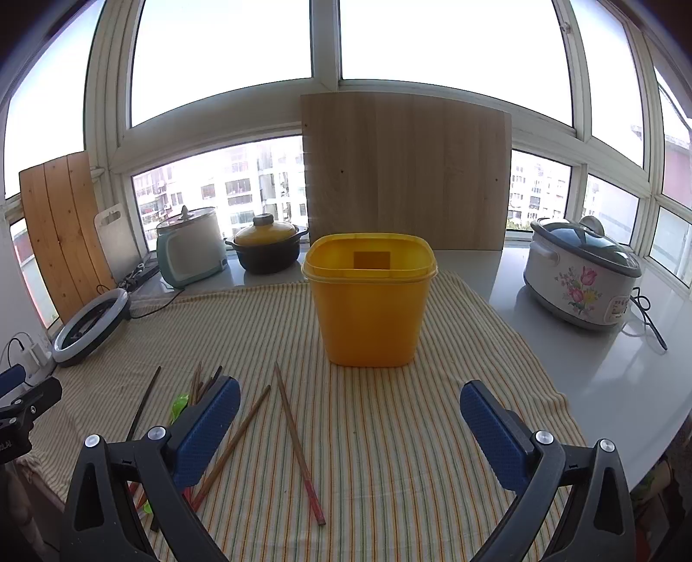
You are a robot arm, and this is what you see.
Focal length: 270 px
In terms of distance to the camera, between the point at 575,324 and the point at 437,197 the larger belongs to the point at 437,197.
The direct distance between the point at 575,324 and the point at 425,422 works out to 0.359 meters.
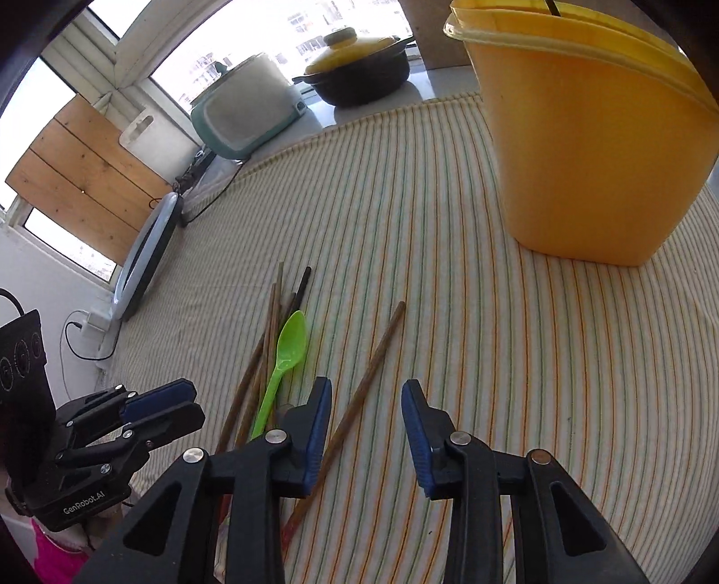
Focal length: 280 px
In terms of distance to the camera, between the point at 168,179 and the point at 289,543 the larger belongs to the point at 168,179.
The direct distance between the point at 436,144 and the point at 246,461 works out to 0.273 meters.
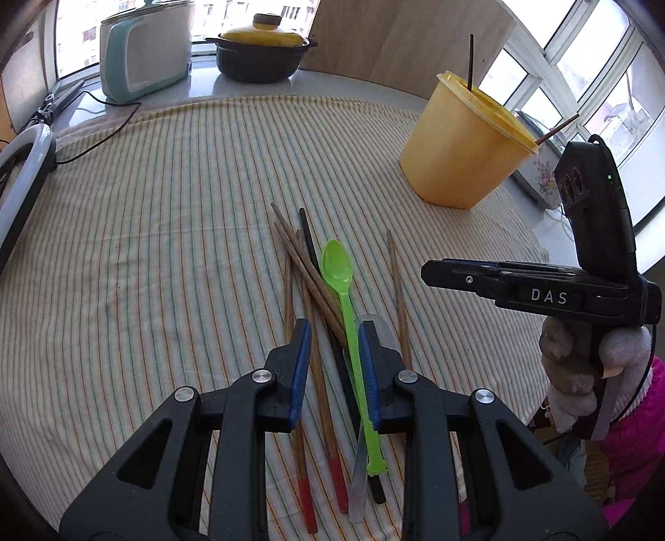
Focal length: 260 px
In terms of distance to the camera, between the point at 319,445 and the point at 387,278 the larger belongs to the point at 387,278.
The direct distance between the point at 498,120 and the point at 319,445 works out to 0.302 meters.
